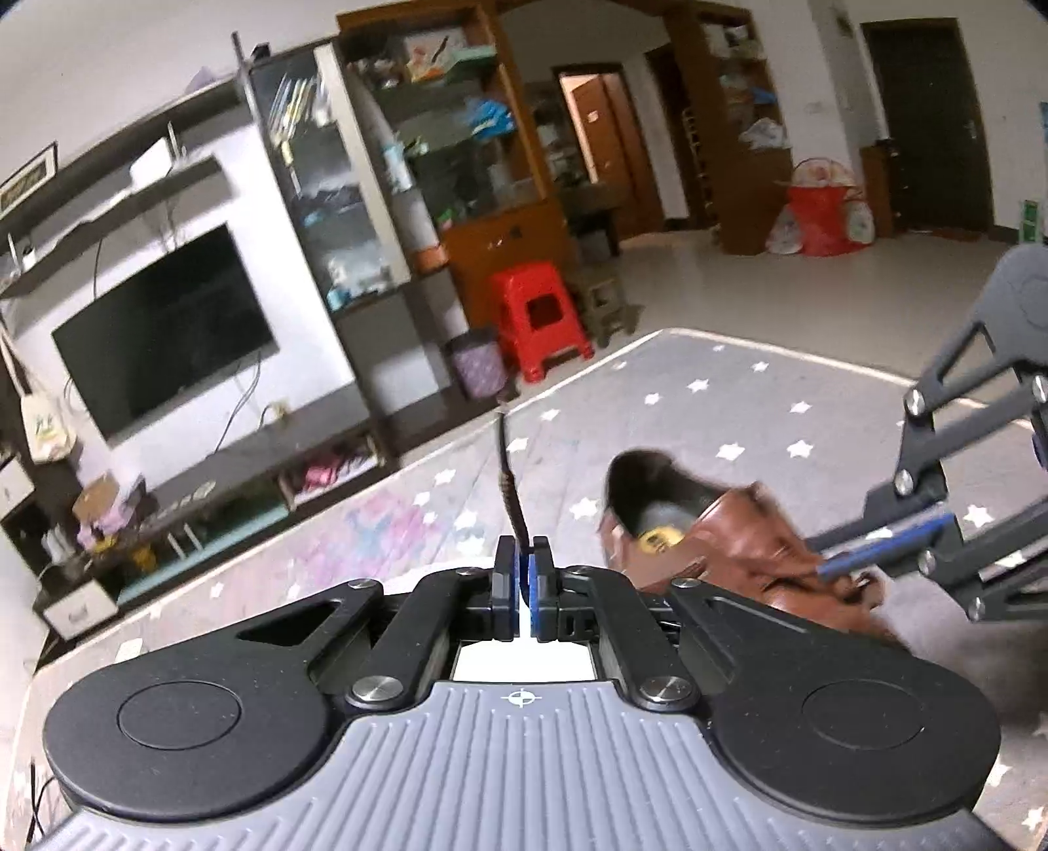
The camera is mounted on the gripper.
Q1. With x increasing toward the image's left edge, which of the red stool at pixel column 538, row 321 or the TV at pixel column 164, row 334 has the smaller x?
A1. The red stool

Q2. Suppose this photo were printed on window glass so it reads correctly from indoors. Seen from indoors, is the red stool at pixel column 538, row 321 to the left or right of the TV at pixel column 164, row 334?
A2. Right

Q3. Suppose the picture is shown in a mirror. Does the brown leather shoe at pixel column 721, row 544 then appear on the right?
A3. No

